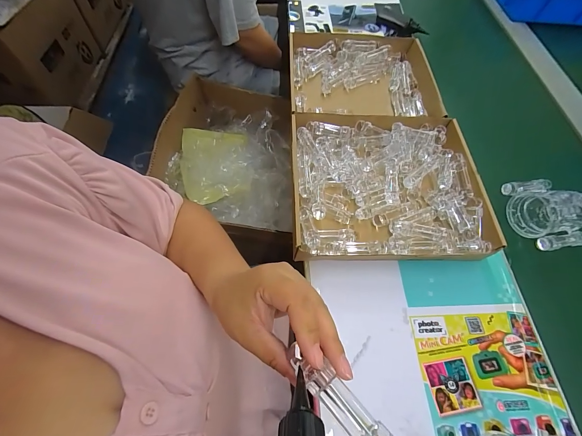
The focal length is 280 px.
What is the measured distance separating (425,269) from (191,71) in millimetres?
789

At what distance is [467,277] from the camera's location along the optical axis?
45.3 centimetres

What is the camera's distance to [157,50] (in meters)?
0.782

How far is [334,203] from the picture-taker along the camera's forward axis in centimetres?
48.5

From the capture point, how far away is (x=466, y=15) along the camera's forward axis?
3.396 ft

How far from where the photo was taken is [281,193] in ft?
2.579

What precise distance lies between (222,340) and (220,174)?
60.5 cm

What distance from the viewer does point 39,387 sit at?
0.598 feet

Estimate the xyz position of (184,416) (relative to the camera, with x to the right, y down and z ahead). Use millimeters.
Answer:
(-90, 169, 240)

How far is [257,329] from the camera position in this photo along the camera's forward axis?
0.700 feet

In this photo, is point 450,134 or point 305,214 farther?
point 450,134

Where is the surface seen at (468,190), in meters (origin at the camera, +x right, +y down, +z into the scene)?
(0.301, -0.047, 0.481)

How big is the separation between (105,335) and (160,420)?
0.082m

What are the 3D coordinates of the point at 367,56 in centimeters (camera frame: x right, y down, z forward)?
(17.7, -37.0, 65.0)

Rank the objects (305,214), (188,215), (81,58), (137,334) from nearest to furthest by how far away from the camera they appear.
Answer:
(137,334), (188,215), (305,214), (81,58)

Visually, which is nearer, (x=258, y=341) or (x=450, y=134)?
(x=258, y=341)

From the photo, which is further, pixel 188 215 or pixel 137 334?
pixel 188 215

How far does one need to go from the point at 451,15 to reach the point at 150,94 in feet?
5.270

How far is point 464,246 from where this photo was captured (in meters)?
0.440

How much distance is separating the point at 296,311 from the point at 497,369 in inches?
14.89

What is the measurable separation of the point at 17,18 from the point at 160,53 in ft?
3.311

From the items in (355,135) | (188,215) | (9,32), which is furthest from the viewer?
(9,32)

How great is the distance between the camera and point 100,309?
21.3cm
